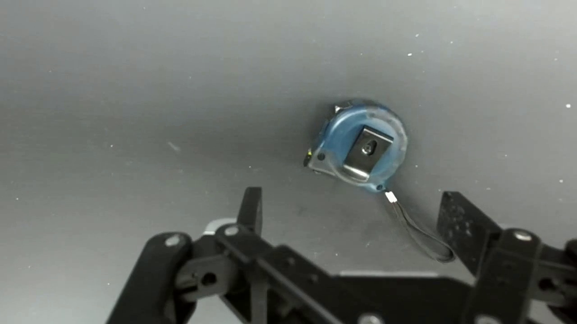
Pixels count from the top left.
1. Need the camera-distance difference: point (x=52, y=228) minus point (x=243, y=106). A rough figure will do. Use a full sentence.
Taking point (x=243, y=106) as the reference, point (x=52, y=228) is farther away by 5 centimeters.
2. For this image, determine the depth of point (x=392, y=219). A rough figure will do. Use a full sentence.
Relative to the camera, point (x=392, y=219) sits at a depth of 28 centimeters.
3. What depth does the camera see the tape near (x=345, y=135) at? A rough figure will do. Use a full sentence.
The z-distance from the camera to the tape near (x=345, y=135) is 22 centimeters.
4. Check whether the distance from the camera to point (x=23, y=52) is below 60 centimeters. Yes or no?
yes
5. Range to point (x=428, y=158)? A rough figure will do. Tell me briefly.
Judging by eye, point (x=428, y=158) is 26 centimeters from the camera.
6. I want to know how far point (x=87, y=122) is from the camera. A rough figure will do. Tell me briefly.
Measured from the camera, point (x=87, y=122) is 27 centimeters away.
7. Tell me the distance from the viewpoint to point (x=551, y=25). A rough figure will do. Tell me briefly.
Measured from the camera, point (x=551, y=25) is 22 centimeters away.
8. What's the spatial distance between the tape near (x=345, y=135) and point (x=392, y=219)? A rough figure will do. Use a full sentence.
The vector from the tape near (x=345, y=135) to point (x=392, y=219) has a length of 10 centimeters.
